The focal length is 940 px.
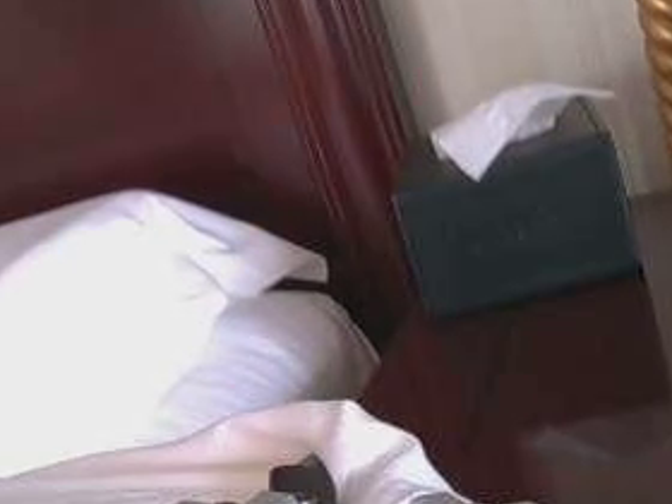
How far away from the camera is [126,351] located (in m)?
0.582

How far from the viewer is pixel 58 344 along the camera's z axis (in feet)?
1.899

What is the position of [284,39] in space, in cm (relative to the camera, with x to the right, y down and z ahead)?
(-4.0, -16.6, 73.5)

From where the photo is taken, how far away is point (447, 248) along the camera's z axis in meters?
0.594

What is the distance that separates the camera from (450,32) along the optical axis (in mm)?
819

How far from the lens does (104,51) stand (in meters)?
0.789

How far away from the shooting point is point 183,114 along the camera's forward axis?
2.607 feet

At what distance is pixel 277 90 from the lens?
2.495 ft

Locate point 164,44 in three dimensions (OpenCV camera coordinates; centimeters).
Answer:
(-14.2, -17.1, 77.3)

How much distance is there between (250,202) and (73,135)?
0.175 m

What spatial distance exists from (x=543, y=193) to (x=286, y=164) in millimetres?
268

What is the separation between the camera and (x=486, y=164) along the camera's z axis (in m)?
0.589

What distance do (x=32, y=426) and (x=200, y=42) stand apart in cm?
35.2

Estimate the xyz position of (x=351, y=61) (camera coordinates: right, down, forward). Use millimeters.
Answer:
(12, -150, 744)

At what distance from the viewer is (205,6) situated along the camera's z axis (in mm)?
748
